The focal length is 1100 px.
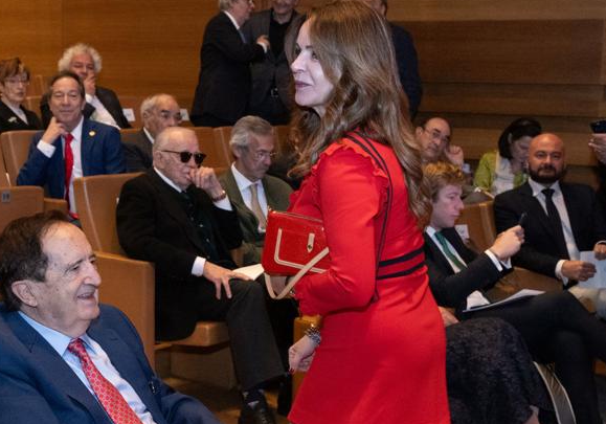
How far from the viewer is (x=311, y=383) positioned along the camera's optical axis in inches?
89.3

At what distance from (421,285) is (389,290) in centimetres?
10

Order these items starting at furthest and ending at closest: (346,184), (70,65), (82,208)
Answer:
1. (70,65)
2. (82,208)
3. (346,184)

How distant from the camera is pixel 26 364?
2.00 meters

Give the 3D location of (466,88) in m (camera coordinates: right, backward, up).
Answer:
(0.97, -6.66, 0.73)

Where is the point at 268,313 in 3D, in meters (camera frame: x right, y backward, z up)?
(-0.13, -4.25, -0.39)

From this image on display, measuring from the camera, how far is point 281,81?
19.9ft

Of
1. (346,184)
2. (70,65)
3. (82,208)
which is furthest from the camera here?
(70,65)

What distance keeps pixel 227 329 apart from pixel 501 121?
10.2 ft

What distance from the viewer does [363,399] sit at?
2199mm

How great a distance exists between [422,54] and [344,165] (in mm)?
4749

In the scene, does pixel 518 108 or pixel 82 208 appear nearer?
pixel 82 208

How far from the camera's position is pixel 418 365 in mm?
2228

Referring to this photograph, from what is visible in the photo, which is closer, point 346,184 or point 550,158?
point 346,184

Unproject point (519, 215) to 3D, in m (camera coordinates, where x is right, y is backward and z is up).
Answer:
(0.87, -4.48, -0.01)

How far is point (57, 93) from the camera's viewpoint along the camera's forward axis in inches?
193

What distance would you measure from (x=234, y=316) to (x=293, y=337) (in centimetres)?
47

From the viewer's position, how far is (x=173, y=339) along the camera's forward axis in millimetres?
3963

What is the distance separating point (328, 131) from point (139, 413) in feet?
2.21

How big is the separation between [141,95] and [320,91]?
19.6 ft

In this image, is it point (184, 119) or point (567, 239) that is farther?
point (184, 119)

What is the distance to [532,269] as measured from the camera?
14.4 ft

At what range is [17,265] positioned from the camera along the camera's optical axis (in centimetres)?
210
